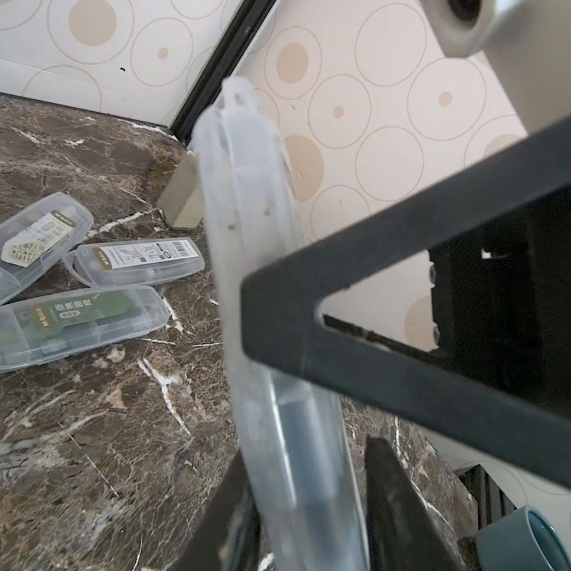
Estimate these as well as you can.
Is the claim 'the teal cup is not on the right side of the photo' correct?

no

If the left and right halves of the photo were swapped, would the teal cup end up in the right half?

no

